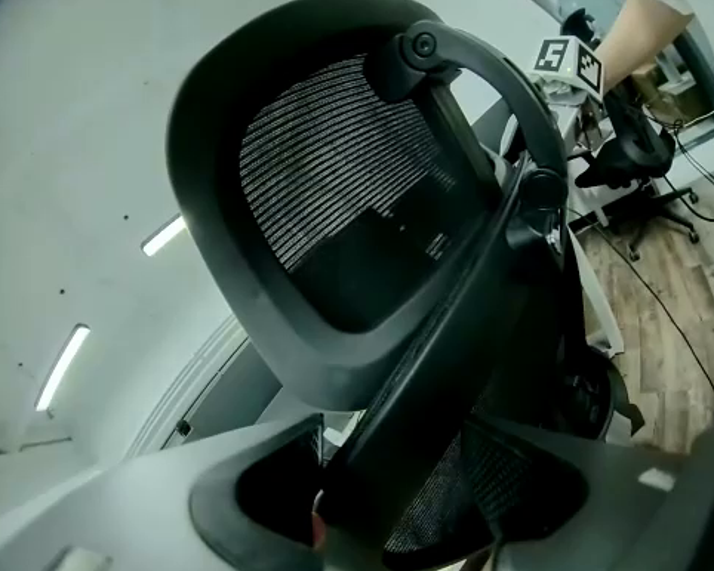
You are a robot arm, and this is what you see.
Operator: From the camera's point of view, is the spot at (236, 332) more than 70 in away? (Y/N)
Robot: Y.
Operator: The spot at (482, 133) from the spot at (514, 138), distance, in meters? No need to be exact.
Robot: My estimate is 1.42 m.
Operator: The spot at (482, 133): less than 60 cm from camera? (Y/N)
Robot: N.
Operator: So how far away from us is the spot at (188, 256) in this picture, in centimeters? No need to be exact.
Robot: Around 288 cm.
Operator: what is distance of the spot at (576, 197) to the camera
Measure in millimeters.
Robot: 1184 mm.
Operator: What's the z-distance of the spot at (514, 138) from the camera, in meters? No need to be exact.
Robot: The spot at (514, 138) sits about 0.25 m away.
